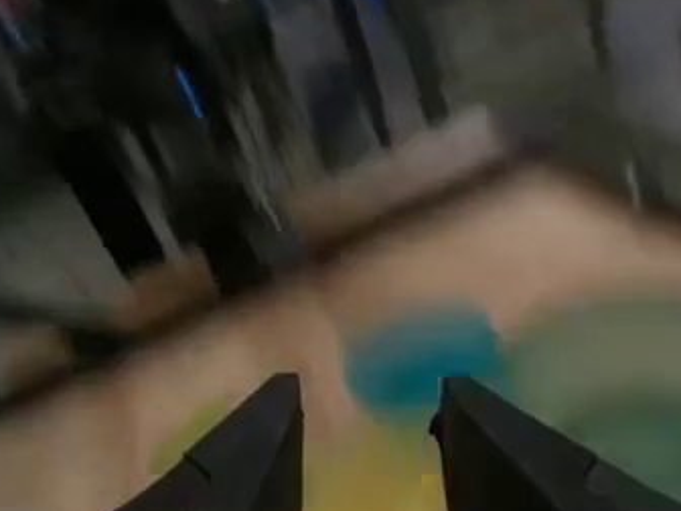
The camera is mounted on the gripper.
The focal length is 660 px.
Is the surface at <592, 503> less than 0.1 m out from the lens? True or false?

True

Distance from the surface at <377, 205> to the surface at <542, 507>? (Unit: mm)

Roughly 686 mm

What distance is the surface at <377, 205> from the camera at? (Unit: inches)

Roughly 29.4 in

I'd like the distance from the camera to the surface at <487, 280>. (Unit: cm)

Roughly 58.7 cm

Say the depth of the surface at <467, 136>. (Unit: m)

Roughly 0.832 m

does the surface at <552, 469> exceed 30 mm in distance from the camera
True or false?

True

